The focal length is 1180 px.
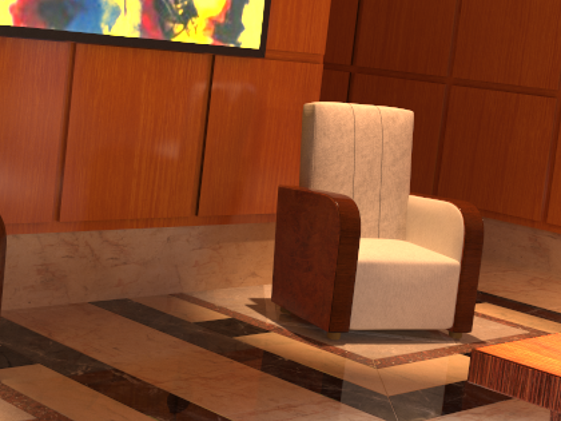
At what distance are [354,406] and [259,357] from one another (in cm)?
58

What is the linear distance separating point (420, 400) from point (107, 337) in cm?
122

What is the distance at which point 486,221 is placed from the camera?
25.2 ft

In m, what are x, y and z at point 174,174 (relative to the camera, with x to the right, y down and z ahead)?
(-0.48, -0.16, 5.34)

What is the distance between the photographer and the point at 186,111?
532 centimetres

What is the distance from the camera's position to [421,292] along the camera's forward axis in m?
5.15

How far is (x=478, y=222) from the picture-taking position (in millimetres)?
5267

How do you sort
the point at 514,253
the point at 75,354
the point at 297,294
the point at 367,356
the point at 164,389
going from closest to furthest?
the point at 164,389 < the point at 75,354 < the point at 367,356 < the point at 297,294 < the point at 514,253

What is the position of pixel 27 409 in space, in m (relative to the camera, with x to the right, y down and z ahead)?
(-0.79, 0.62, 3.68)

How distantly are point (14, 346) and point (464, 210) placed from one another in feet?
6.79

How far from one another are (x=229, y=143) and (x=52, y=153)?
1023 mm

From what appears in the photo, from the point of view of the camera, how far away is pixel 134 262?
531 centimetres

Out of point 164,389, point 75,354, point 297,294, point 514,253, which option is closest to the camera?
point 164,389

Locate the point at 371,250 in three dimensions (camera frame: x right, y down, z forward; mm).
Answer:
(384, 168, 5116)

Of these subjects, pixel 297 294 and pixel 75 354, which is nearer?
pixel 75 354

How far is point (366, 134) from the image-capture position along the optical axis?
543 cm

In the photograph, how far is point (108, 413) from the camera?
3745mm

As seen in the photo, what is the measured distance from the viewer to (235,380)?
4.29 meters

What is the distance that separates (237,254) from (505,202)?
2386 millimetres

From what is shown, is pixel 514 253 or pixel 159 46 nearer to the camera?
pixel 159 46

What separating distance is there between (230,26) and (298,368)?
5.44 feet

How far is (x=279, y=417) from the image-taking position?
394 cm
